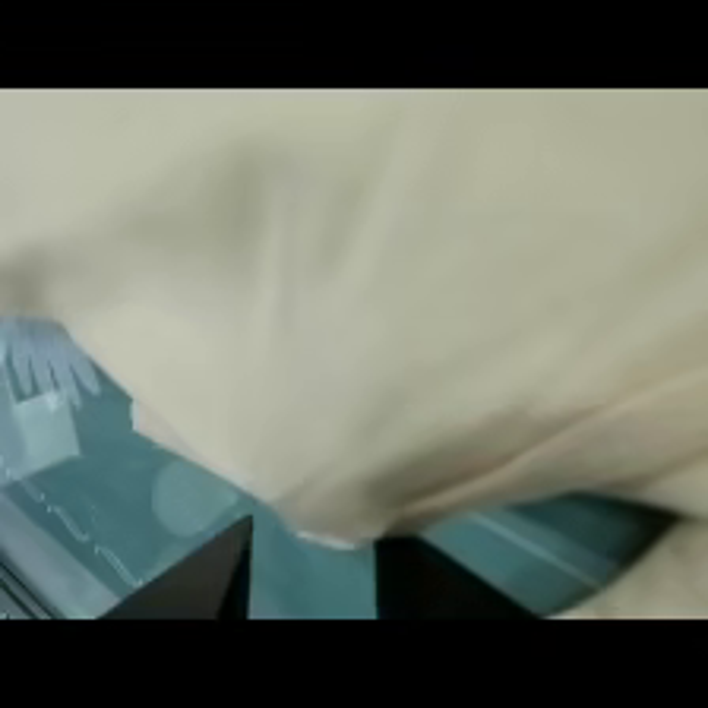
Prompt: Is the surface at (327,573) nearer to the camera than the surface at (671,516), or the other way round?
(A) the surface at (327,573)
(B) the surface at (671,516)
Response: (B) the surface at (671,516)

Prompt: Is the surface at (456,579) nearer to the camera than the surface at (330,564), or the other way round?
(A) the surface at (330,564)
(B) the surface at (456,579)
Response: (B) the surface at (456,579)

Prompt: Where along the depth axis is the surface at (640,216), counting from the camera?
(A) 12.1 cm
(B) 26.3 cm
(C) 5.6 cm
Response: (A) 12.1 cm

Prompt: What is the depth value of the surface at (665,526)?
(A) 13.6 cm
(B) 20.9 cm
Response: (A) 13.6 cm

Prompt: From this vantage point, how far off is the surface at (598,267)?
(A) 12.9 cm
(B) 6.1 cm
Response: (A) 12.9 cm

Prompt: In three-dimensional space, how far apart are the surface at (456,579) and the surface at (640,216)?
(A) 13.4 cm
(B) 7.8 cm
Response: (B) 7.8 cm

Prompt: For the log: distance between the surface at (327,573) and the surface at (665,526)?
(A) 5.1 cm
(B) 11.0 cm
Response: (B) 11.0 cm

